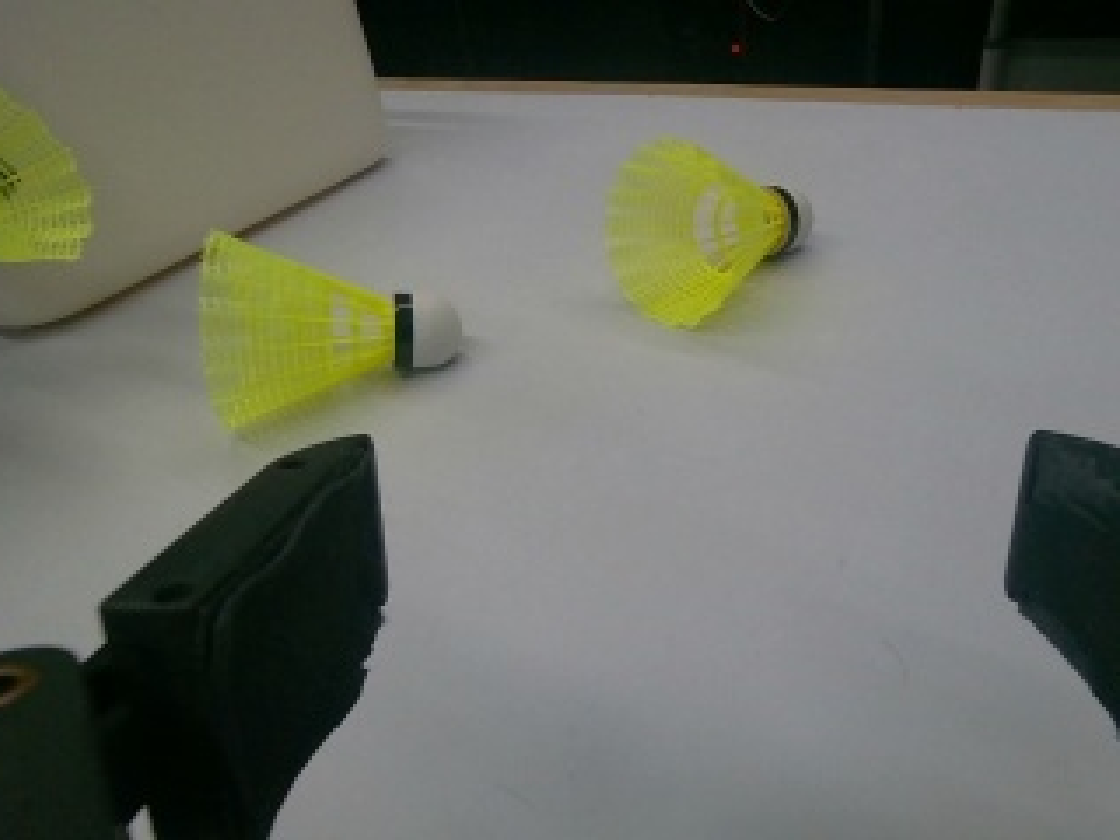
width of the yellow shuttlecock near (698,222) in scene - 57 mm
